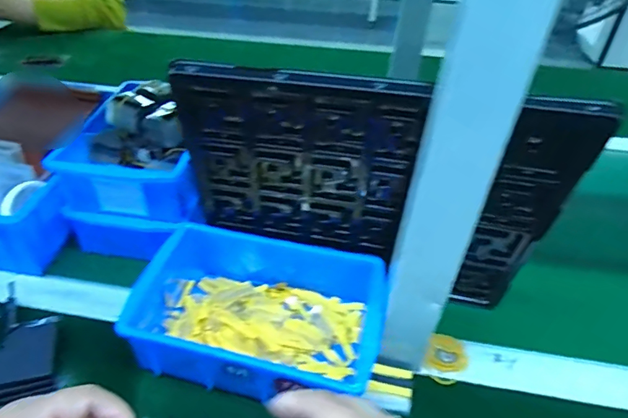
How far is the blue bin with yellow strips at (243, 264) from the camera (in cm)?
41.3
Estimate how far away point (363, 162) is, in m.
0.39
